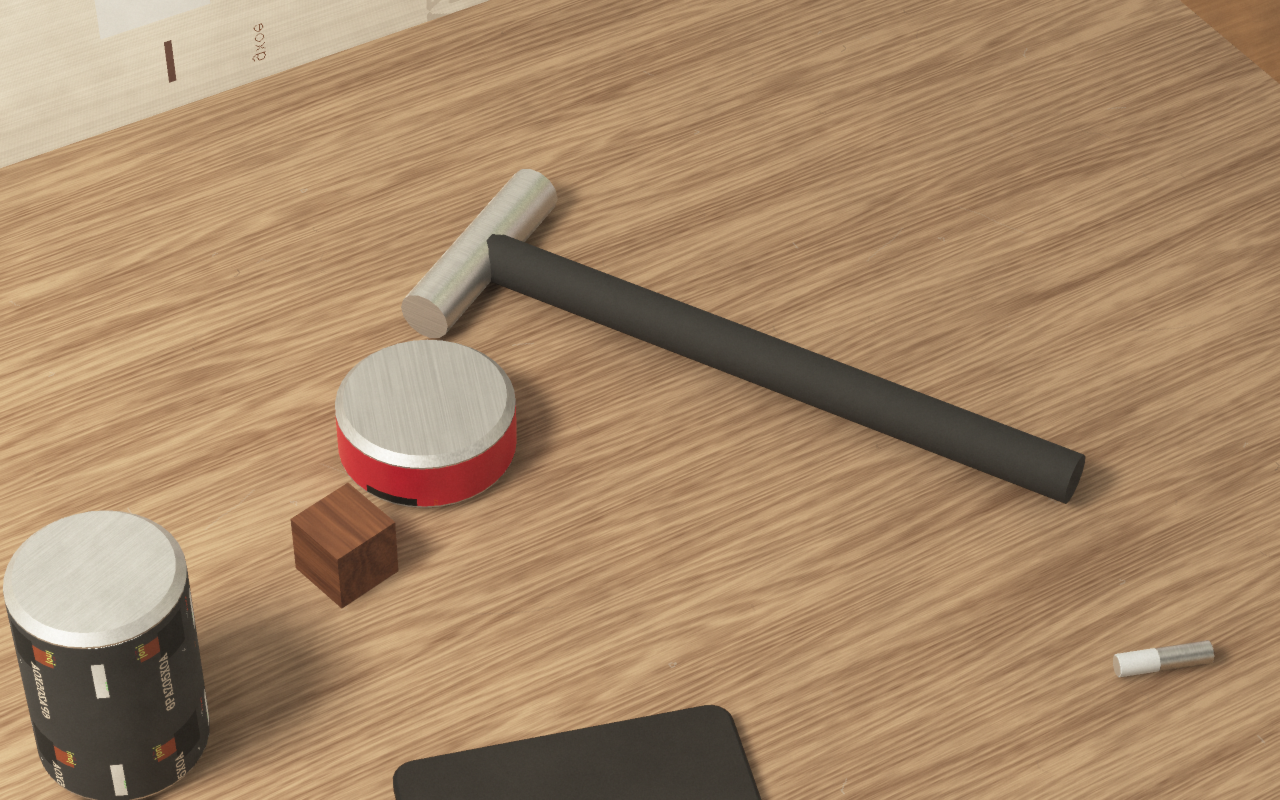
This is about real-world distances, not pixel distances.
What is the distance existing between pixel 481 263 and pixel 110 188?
0.21 metres

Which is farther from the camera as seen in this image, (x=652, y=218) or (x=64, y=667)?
(x=652, y=218)

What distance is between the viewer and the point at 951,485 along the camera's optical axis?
52.26 inches

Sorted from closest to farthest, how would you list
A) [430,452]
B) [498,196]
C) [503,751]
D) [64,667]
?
[64,667]
[503,751]
[430,452]
[498,196]

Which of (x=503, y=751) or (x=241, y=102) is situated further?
(x=241, y=102)

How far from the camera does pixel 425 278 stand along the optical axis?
1.39 m

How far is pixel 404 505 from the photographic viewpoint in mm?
1307

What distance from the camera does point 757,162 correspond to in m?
1.49

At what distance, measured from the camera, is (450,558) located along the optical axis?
1.29 meters

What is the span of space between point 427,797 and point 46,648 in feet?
0.57

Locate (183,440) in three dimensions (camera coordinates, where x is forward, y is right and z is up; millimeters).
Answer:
(1340, -219, -19)

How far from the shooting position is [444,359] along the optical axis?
133.2 centimetres

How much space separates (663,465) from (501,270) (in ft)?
0.47

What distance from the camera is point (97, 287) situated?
1415mm

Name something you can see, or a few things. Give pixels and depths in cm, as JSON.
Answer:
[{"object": "can", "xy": [426, 423], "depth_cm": 130.2}]

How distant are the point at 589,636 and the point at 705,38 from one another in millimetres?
441

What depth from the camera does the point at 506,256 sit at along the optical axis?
140.1cm

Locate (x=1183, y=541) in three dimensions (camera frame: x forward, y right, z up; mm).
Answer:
(1305, 254, -66)
